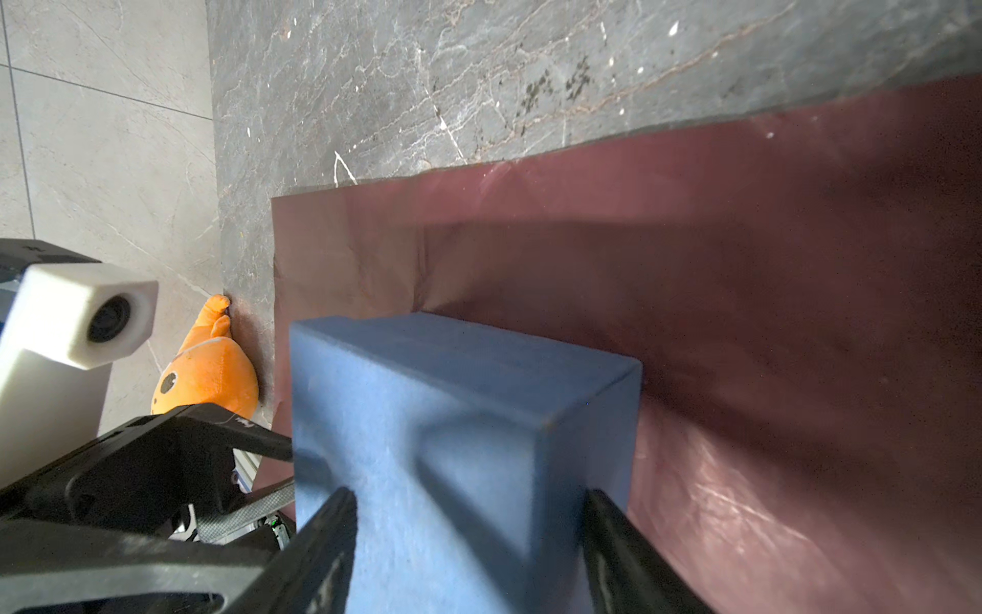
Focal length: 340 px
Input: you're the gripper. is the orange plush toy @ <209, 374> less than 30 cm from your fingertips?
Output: Nope.
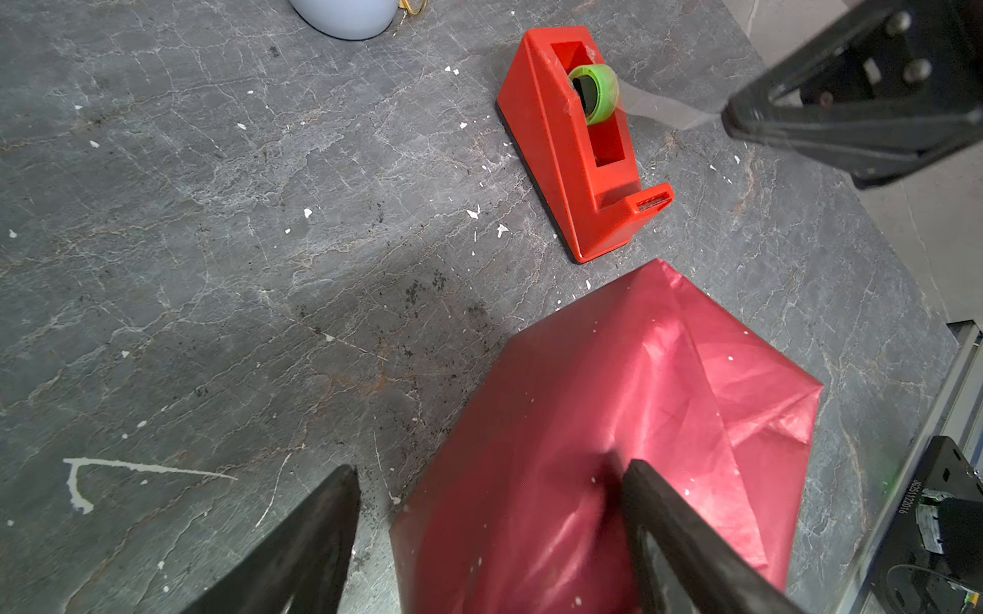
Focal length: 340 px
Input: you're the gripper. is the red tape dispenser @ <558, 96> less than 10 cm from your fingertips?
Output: Nope.
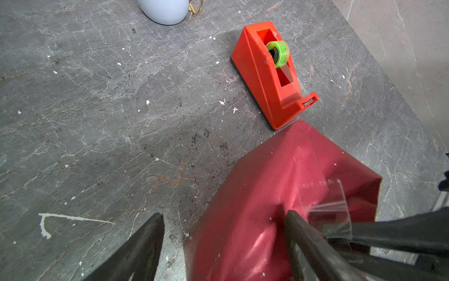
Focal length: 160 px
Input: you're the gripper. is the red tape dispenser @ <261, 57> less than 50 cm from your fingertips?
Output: Yep.
